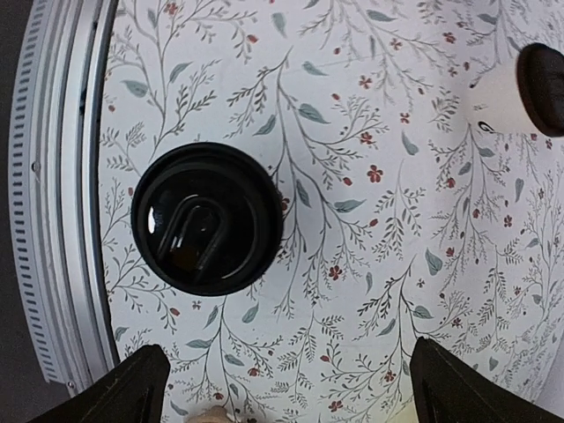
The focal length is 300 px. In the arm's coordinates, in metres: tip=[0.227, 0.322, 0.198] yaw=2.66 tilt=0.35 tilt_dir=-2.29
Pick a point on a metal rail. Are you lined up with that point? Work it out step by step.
Metal rail: at (53, 221)
Spot straight below the gripper: (268, 244)
Gap right in the picture: about -0.237 m
Gap up in the picture: about 0.028 m
Picture right, in the arm's axes = (cos(yaw), sin(yaw)) = (cos(2.66), sin(2.66)) = (-0.886, 0.463)
Picture up, in the arm's axes = (-sin(yaw), cos(yaw)) = (-0.463, -0.886)
Move = gap right * picture right + gap up * picture up = -0.237 * (-0.886, 0.463) + 0.028 * (-0.463, -0.886) = (0.197, -0.135) m
Goal = tip + move = (0.227, 0.322) + (0.197, -0.135) = (0.424, 0.187) m
Length of the move = sqrt(0.197^2 + (-0.135)^2) = 0.239 m
Lined up (within 0.02 m)? 0.239 >= 0.02, so no
